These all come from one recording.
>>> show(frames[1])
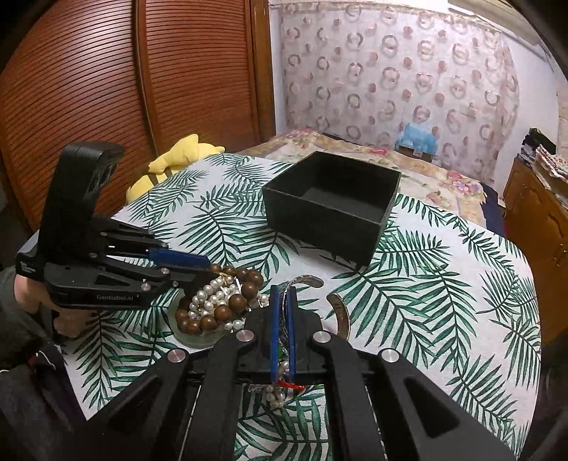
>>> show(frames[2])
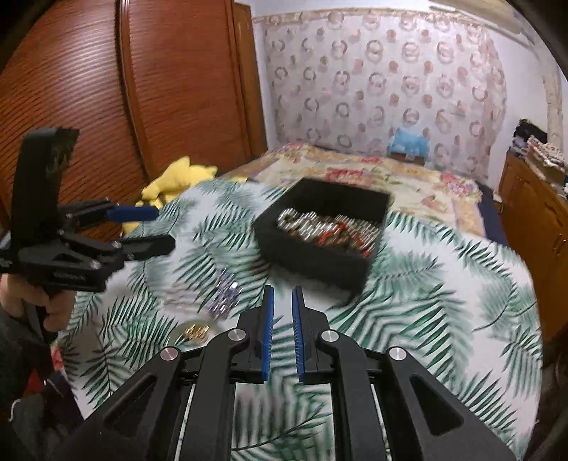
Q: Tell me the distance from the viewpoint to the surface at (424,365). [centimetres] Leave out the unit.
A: 14.0
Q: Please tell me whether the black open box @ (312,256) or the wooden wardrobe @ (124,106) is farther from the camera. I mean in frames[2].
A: wooden wardrobe
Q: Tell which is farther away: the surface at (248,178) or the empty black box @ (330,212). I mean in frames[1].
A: surface at (248,178)
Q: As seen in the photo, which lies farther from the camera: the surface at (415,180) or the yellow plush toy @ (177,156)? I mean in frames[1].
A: surface at (415,180)
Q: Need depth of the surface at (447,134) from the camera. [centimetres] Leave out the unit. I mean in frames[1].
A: 132.8
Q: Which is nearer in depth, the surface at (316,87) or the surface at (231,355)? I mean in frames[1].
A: surface at (231,355)
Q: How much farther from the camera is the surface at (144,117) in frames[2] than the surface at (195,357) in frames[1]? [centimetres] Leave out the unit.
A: 63.8
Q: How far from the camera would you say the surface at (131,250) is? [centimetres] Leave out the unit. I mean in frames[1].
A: 17.2
